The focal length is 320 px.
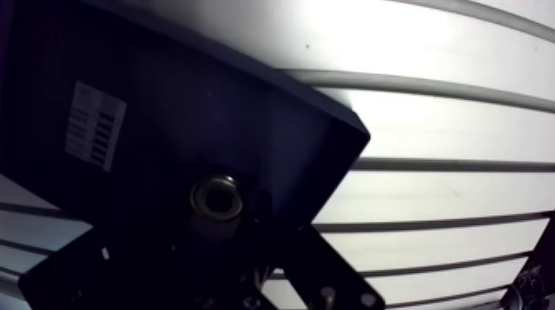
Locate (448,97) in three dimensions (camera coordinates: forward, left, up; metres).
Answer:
(0.163, -0.103, 0.039)

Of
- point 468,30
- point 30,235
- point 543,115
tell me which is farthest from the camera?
point 30,235

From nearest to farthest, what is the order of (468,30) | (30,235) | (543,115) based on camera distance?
1. (468,30)
2. (543,115)
3. (30,235)

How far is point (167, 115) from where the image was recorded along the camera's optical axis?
0.163 meters

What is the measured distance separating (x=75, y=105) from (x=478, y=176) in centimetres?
26.6

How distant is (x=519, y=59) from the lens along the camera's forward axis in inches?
5.78

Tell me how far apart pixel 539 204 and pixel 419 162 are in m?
0.144

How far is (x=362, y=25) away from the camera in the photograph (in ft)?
0.475

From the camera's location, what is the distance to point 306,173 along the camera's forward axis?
0.176 meters

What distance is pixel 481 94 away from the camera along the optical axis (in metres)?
0.165

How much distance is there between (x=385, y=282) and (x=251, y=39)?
0.211 meters

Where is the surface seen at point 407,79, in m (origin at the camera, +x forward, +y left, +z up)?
(0.163, -0.075, 0.047)

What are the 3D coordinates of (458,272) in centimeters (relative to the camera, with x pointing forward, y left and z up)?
(23.8, -16.7, -9.9)

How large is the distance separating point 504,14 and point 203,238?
0.237m

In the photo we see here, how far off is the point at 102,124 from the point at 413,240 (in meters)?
0.225

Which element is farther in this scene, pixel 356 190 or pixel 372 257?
pixel 372 257

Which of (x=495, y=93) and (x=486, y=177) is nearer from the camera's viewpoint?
(x=495, y=93)

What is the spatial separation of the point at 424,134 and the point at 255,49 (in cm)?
10.9

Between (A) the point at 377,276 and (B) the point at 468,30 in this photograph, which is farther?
(A) the point at 377,276

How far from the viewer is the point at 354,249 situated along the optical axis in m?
0.218

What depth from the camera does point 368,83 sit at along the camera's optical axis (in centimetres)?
16.5

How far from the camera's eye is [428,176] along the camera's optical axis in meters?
0.189

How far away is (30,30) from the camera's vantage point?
0.133m
